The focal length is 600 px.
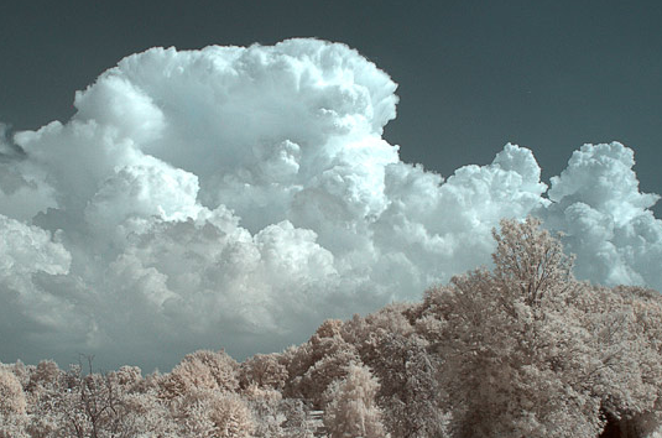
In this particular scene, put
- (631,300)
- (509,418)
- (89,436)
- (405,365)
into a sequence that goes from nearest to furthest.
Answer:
(509,418) → (89,436) → (405,365) → (631,300)

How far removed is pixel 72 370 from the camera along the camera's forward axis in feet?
108

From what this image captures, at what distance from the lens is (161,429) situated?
150 feet

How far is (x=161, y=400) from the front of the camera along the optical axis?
6612 cm

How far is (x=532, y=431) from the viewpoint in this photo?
76.9 ft

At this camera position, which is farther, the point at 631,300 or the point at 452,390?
the point at 631,300

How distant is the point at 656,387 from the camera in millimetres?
45751

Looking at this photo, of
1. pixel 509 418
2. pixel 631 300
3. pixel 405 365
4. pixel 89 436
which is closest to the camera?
pixel 509 418

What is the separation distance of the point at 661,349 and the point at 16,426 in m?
68.8

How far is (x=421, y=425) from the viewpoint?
43545 millimetres

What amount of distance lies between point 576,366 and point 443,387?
5245mm

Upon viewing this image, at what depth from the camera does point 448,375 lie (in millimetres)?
25492

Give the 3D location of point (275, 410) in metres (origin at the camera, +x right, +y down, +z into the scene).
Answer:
(-6.46, 21.89, 67.16)

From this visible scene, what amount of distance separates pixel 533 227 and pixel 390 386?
2189cm

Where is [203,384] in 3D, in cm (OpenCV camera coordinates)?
(-1614, 2091, 7337)

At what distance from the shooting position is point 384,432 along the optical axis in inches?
2007

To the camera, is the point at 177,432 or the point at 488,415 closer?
the point at 488,415

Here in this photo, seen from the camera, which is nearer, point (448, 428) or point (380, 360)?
point (448, 428)

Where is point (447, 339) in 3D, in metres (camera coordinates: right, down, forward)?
(4.95, 5.33, 26.79)

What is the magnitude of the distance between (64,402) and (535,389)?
26620mm

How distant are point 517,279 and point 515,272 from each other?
0.33 metres

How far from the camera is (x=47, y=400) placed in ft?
126

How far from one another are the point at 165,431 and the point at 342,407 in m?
15.5
